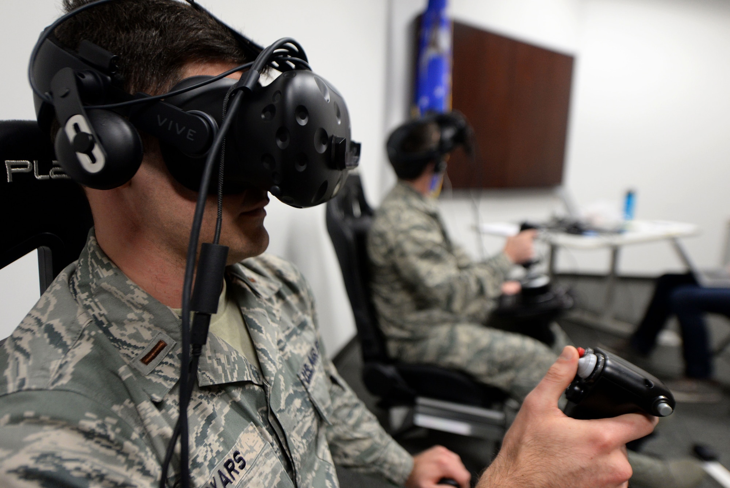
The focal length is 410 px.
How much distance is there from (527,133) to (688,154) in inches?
59.6

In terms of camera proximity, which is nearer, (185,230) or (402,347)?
(185,230)

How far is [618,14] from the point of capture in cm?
332

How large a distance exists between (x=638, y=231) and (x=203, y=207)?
2.40 metres

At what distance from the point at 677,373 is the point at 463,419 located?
59.5 inches

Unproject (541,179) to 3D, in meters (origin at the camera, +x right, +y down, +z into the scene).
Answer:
(1.46, -0.54, 3.37)

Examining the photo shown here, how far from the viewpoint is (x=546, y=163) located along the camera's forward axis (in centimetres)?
336

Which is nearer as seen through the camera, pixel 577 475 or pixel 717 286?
pixel 577 475

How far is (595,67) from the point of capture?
135 inches

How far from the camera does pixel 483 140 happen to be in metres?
2.95

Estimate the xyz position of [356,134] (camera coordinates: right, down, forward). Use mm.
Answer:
(-40, -485, 1802)

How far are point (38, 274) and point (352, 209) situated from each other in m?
0.91

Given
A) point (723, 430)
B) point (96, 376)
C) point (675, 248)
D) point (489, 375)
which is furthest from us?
point (675, 248)

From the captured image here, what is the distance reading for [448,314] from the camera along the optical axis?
129cm

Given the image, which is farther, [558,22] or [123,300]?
[558,22]

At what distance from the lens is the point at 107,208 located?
48 centimetres

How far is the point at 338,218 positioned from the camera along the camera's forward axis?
1175 mm

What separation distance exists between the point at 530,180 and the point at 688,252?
1.65 metres

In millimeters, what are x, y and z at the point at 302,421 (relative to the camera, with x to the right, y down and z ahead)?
(-90, 254, 581)

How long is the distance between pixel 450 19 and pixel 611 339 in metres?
2.18

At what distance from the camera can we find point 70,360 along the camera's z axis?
15.6 inches

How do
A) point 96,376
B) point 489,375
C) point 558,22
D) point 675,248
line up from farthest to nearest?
point 558,22 > point 675,248 > point 489,375 > point 96,376

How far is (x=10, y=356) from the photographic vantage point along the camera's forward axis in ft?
1.29
